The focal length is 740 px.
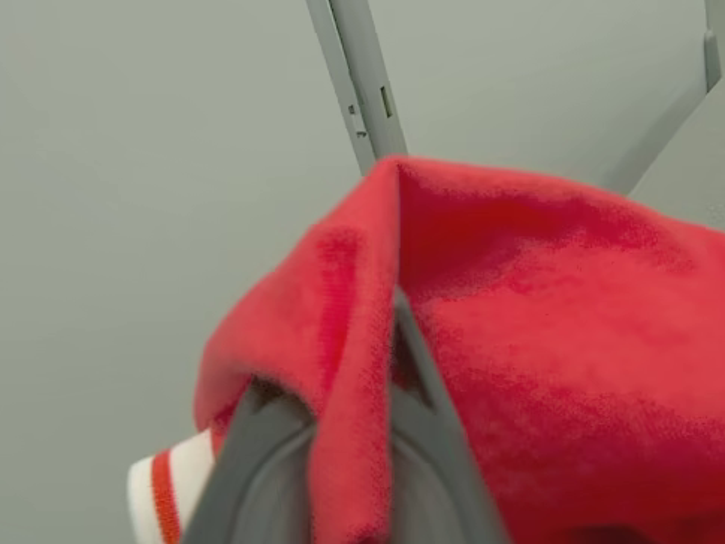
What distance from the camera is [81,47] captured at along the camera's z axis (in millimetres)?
524

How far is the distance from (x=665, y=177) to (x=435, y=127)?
0.254 m

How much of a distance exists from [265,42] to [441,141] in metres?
0.282

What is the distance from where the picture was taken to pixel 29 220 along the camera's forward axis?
51.3cm

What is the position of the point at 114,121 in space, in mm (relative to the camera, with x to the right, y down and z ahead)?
(-192, -117, 553)

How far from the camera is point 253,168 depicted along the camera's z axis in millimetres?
661

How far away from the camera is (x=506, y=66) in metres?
0.942

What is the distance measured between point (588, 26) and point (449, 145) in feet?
1.246

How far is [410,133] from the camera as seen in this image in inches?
32.28

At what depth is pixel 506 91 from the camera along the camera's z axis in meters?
0.950

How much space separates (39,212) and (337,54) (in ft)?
1.119

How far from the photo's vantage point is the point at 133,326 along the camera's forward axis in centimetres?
59.1

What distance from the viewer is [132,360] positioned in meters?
0.593

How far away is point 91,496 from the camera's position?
1.908 feet

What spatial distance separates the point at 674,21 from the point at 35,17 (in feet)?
3.835

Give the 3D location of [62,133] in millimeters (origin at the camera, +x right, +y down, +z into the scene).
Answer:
(-221, -103, 523)

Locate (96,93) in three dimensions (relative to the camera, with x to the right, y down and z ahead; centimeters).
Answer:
(-20.1, -13.6, 53.8)

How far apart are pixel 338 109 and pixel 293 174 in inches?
3.50
